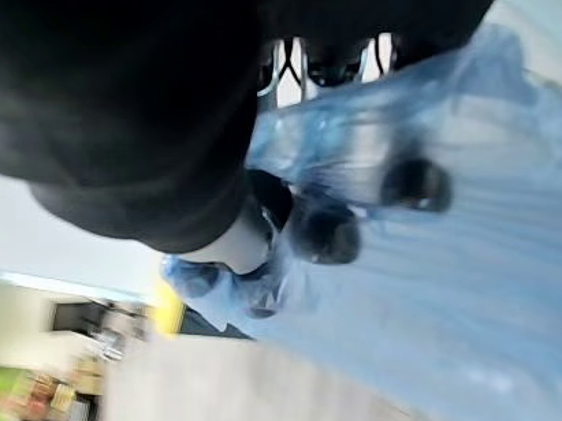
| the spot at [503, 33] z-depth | 5 in |
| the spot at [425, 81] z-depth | 5 in |
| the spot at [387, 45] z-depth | 5 in |
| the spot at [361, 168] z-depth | 4 in |
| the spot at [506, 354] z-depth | 4 in |
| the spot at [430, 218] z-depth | 4 in |
